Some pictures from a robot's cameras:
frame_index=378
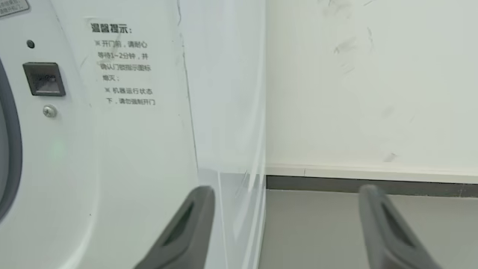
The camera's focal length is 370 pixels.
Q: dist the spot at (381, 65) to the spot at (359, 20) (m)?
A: I get 0.105 metres.
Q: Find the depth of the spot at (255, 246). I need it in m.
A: It's roughly 0.655 metres from the lens.
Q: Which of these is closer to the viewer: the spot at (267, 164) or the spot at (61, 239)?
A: Pretty sure it's the spot at (61, 239).
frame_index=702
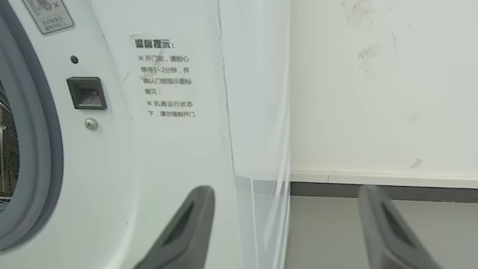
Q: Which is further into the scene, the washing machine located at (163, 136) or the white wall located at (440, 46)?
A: The white wall lies farther out.
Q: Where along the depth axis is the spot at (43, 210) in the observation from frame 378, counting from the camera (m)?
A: Looks like 0.319 metres.
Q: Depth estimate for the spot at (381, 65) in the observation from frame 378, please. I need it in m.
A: Looks like 0.795 metres.
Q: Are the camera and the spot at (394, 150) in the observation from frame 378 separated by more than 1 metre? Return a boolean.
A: False
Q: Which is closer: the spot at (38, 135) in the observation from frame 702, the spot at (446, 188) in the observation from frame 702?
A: The spot at (38, 135) in the observation from frame 702 is in front.
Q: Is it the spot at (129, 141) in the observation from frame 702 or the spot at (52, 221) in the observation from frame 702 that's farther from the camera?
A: The spot at (52, 221) in the observation from frame 702 is further away.
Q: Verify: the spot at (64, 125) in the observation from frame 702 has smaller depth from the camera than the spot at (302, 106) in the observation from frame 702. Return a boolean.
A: True
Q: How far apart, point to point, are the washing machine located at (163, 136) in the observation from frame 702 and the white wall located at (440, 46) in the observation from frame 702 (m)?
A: I'd say 0.705 metres.
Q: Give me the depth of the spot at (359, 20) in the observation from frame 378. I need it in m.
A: Somewhere near 0.771 metres.
